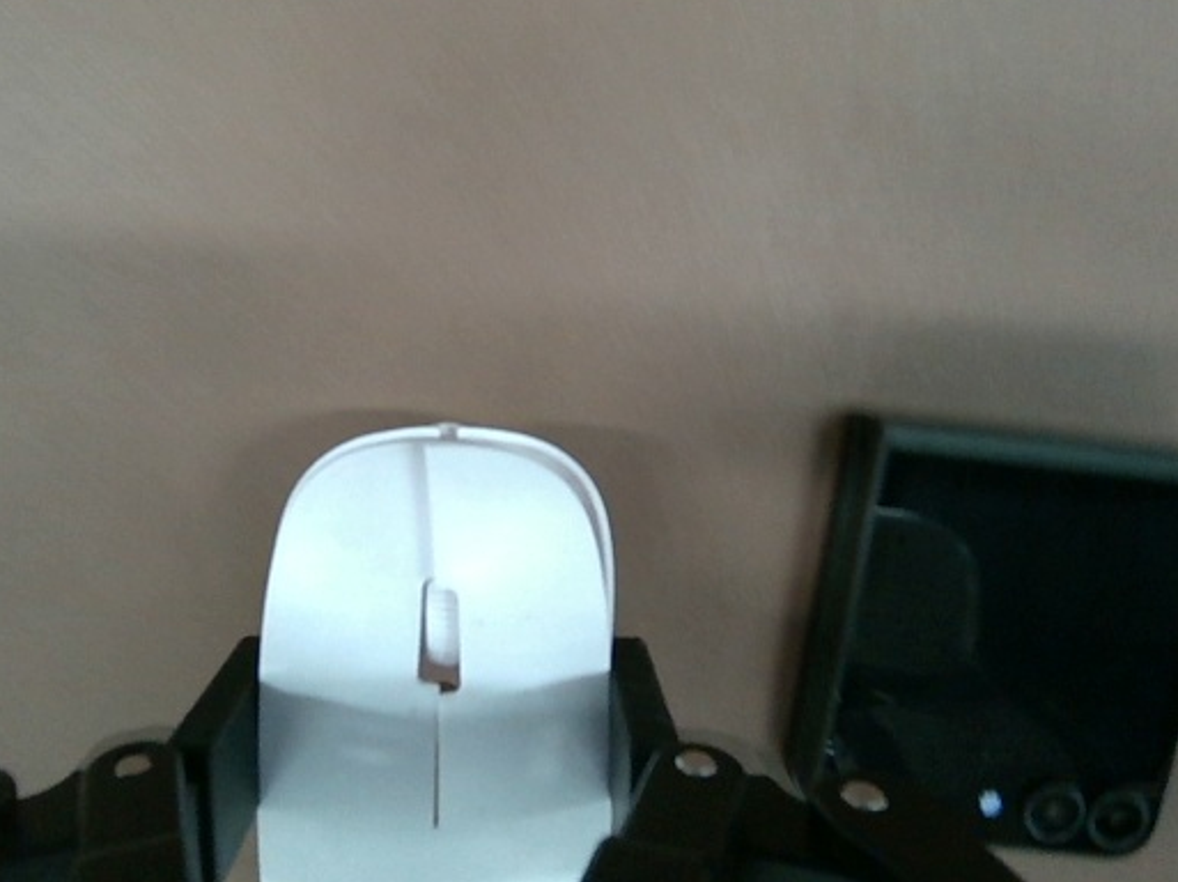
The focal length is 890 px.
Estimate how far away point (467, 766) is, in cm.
14.0
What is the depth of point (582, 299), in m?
0.171
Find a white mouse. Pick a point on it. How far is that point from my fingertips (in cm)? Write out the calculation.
Where the fingertips would meet: pixel (440, 716), depth ≈ 16.4 cm
White mouse: pixel (435, 644), depth ≈ 13.9 cm
Forward = object depth − fingertip depth = 13.9 − 16.4 = -2.5 cm
Right of the fingertips ≈ 0.1 cm
Down from the fingertips ≈ -2.1 cm
Straight-line distance = √(forward² + right² + down²) = √((-2.5)² + 0.1² + (-2.1)²) = 3.3 cm
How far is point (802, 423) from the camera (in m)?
0.176
